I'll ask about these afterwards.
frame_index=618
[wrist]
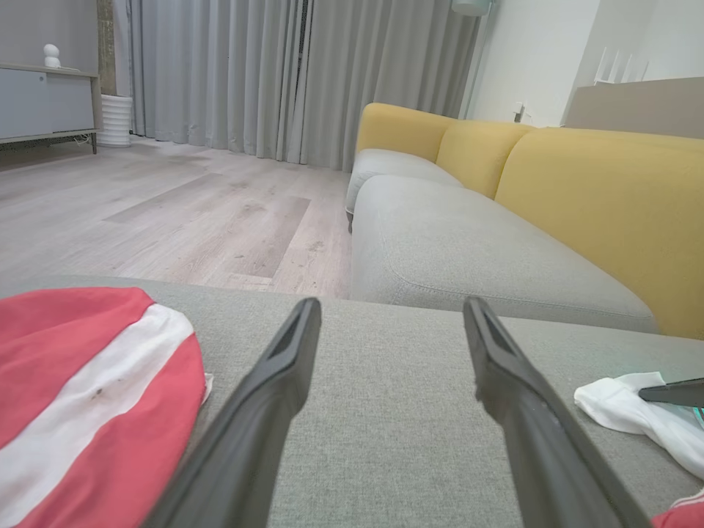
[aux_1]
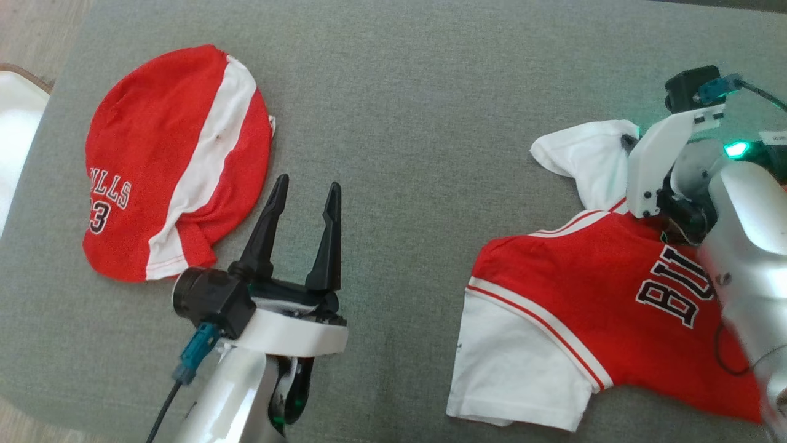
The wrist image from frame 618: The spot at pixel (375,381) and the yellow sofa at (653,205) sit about 83.1 cm from each other.
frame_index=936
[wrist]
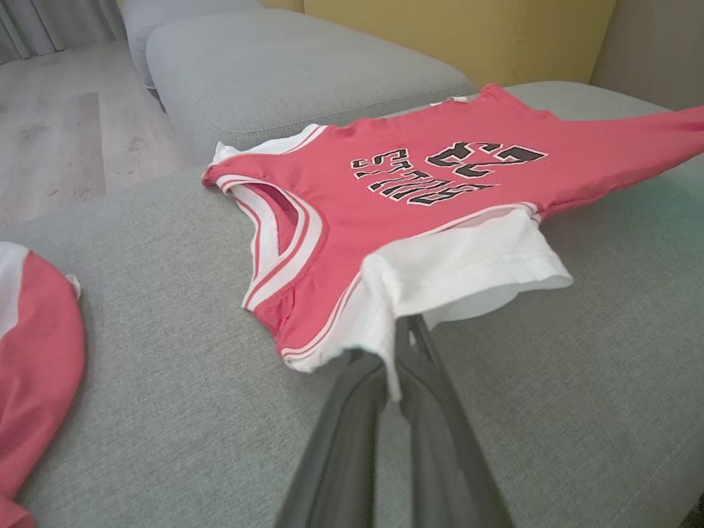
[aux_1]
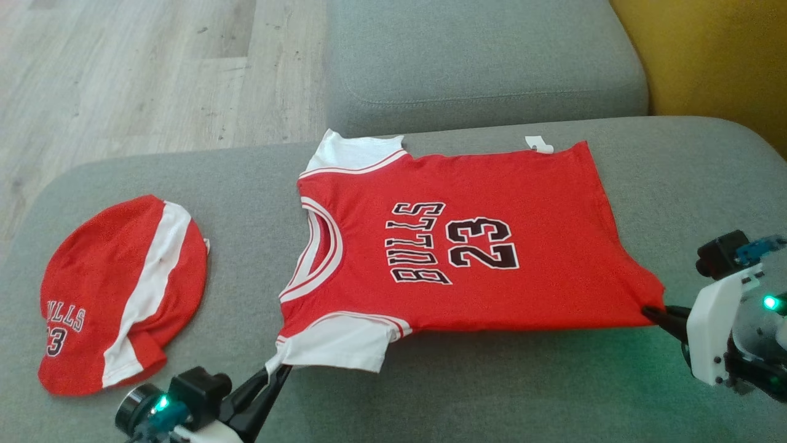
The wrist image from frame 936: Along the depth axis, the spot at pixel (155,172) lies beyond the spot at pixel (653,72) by 48.9 cm.
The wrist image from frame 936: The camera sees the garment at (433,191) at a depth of 28.2 cm.
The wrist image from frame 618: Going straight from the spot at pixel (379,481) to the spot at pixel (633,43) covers 218.0 cm.
